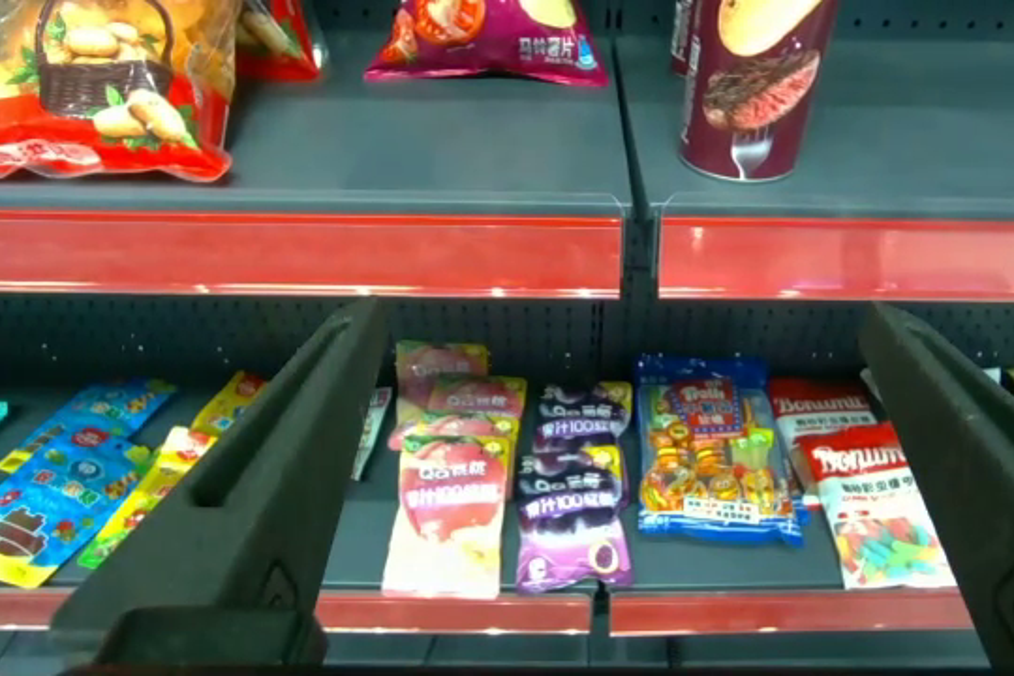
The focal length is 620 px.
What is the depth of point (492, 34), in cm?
41.7
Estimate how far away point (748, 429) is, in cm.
69.8
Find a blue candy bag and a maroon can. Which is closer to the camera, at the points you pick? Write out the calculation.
Blue candy bag: pixel (718, 496), depth ≈ 63.1 cm
Maroon can: pixel (759, 40), depth ≈ 28.7 cm
Comparison: 28.7 < 63.1
Closer: maroon can
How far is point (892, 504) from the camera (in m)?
0.633
